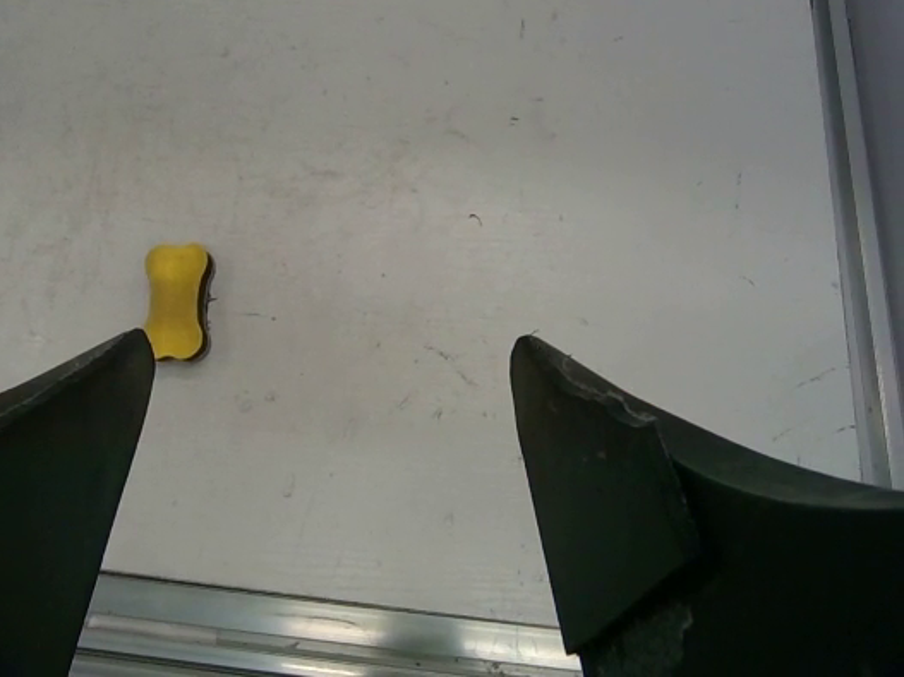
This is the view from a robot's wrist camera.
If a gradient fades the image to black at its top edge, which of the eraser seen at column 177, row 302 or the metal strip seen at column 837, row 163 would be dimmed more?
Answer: The metal strip.
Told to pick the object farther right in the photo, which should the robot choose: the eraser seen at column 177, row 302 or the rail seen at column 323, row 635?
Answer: The rail.
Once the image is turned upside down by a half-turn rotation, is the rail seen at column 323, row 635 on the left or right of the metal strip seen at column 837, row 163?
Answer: Right.
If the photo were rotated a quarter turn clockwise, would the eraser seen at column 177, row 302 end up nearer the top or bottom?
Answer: Top.
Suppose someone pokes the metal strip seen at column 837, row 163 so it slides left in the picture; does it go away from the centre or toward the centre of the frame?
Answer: Toward the centre.
